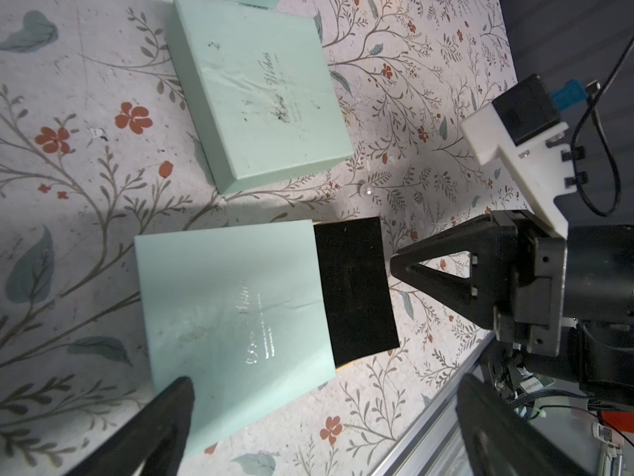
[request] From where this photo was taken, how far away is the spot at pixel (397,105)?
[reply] Looks like 28.6 centimeters.
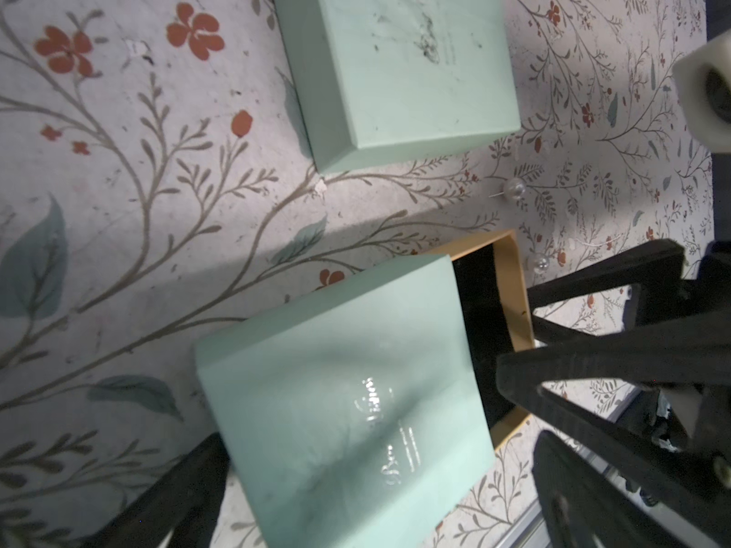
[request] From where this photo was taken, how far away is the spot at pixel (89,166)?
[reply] Looks like 9.5 centimeters.
